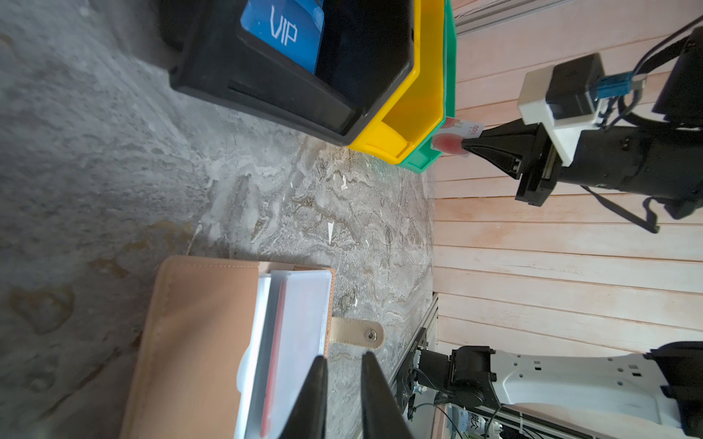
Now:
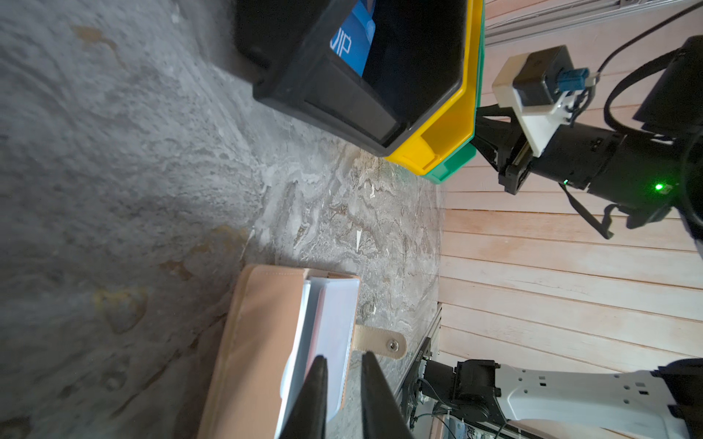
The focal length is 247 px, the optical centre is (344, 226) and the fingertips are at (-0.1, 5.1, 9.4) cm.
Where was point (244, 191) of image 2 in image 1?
[185, 186]
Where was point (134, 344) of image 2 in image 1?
[62, 344]
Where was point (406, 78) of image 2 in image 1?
[360, 64]
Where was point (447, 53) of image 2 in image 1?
[395, 35]
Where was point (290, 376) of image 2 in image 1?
[252, 370]
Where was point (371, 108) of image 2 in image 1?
[316, 94]
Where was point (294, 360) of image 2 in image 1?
[256, 354]
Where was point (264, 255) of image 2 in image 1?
[216, 250]
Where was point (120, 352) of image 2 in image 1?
[45, 352]
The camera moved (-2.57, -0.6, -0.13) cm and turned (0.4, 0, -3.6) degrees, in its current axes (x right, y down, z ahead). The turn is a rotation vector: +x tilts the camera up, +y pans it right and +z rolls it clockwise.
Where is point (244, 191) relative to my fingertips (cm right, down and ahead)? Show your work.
Same point in image 1: (185, 186)
Lens distortion: small
Without the rotation = (185, 186) rotated by (-0.4, 0, 3.6) degrees = (188, 178)
Shift in x = 188 - 244 = -56 px
Pixels from centre = 188 - 344 = -156 px
Depth = (focal length · move right - pixels from centre · move ahead) / shift = (247 · (-2.57) - (-156) · (-0.13)) / (-56) = (-634.79 - 20.28) / (-56) = -655.07 / (-56) = 11.7 cm
Right of the camera ≈ -4.7 cm
Down from the camera ≈ -1.5 cm
From the fingertips = (right, down, depth) - fingertips = (-4.7, -1.5, 11.7) - (-0.1, 5.1, 9.4) = (-4.6, -6.6, 2.3) cm
If I closed now, would that point be between the fingertips? no
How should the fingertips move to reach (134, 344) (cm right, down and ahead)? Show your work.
Same point in image 1: (62, 344)
Lens distortion: small
Without the rotation = (62, 344) rotated by (-0.4, 0, 3.6) degrees = (54, 328)
Shift in x = 54 - 134 = -80 px
Pixels from centre = 54 - 344 = -290 px
Depth = (focal length · move right - pixels from centre · move ahead) / shift = (247 · (-2.57) - (-290) · (-0.13)) / (-80) = (-634.79 - 37.7) / (-80) = -672.49 / (-80) = 8.4 cm
Right of the camera ≈ -7.1 cm
Down from the camera ≈ 3.8 cm
From the fingertips = (right, down, depth) - fingertips = (-7.1, 3.8, 8.4) - (-0.1, 5.1, 9.4) = (-7.0, -1.3, -1.0) cm
If I closed now, would that point be between the fingertips? no
